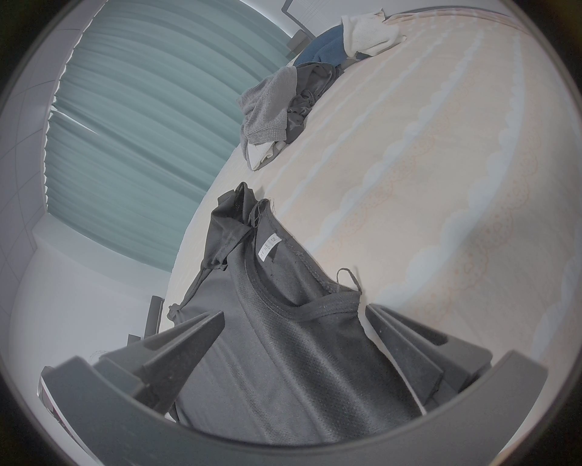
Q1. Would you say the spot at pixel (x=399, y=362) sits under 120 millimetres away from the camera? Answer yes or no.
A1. yes

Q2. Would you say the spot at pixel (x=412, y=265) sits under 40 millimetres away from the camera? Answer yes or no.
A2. no

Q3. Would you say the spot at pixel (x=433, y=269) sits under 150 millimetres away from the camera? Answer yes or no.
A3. yes

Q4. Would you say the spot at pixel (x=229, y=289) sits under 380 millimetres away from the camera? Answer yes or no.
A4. yes

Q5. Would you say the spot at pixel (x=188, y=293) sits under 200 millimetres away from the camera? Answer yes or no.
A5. no

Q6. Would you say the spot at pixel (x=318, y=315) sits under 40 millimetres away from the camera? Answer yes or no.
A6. no

